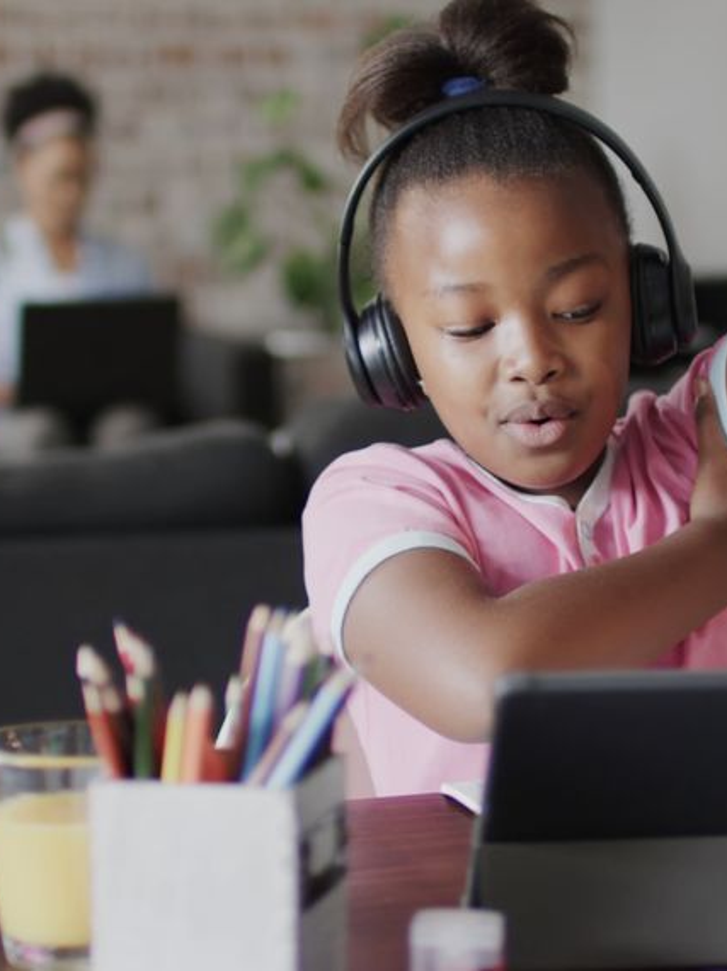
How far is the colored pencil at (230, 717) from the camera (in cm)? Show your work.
Edges: (239, 675), (223, 749)
Physical span parallel to the image plane ≈ 2.5 cm
Span in pixels = √((239 − 223)² + (749 − 675)²) = 76 px
Focal length ≈ 1970 px
Distance from the camera = focal length × physical span / span in pixels = 1970 × 2.5 / 76 = 64.8 cm
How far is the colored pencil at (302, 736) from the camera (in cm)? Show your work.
Edges: (352, 673), (271, 789)
Physical span parallel to the image plane ≈ 4.5 cm
Span in pixels = √((352 − 271)² + (789 − 673)²) = 141 px
Distance from the camera = focal length × physical span / span in pixels = 1970 × 4.5 / 141 = 62.9 cm
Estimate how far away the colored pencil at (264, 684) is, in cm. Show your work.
Edges: (274, 609), (251, 775)
Physical span parallel to the image plane ≈ 5.5 cm
Span in pixels = √((274 − 251)² + (775 − 609)²) = 168 px
Distance from the camera = focal length × physical span / span in pixels = 1970 × 5.5 / 168 = 64.5 cm
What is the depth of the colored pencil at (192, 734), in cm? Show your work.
Edges: (202, 684), (179, 784)
Physical span parallel to the image plane ≈ 3.2 cm
Span in pixels = √((202 − 179)² + (784 − 684)²) = 103 px
Distance from the camera = focal length × physical span / span in pixels = 1970 × 3.2 / 103 = 61.2 cm
